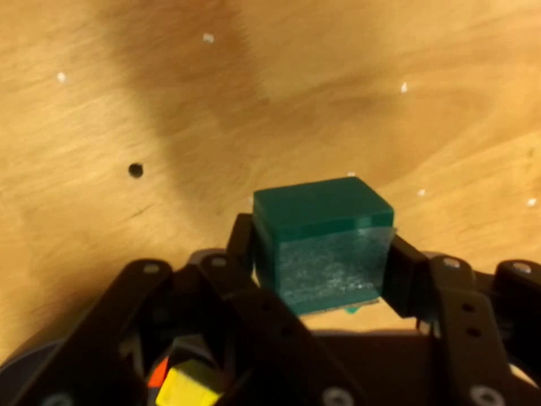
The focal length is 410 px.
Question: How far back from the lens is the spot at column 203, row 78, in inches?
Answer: 9.2 inches

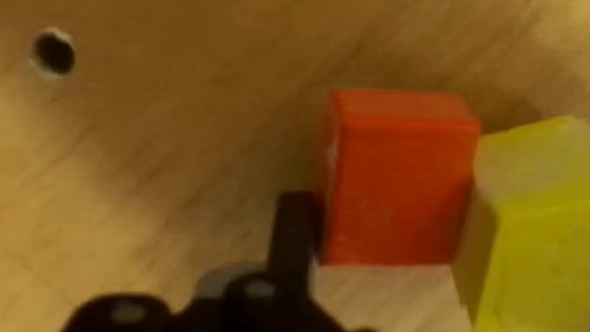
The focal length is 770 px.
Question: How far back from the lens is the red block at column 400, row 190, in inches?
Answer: 5.8 inches

